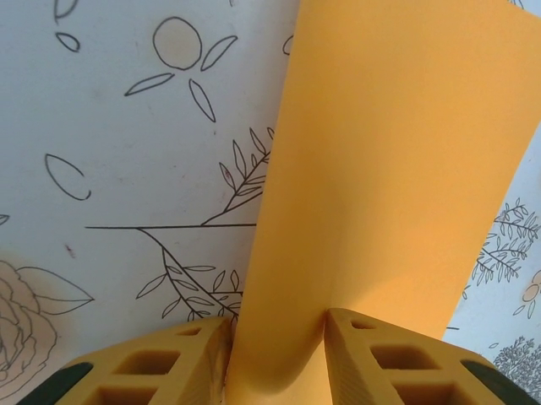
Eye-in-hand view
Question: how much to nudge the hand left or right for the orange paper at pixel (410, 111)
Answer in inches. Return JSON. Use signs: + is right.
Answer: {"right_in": 1.4}

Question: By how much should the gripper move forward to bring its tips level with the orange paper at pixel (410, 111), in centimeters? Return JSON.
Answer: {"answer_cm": 1.9}

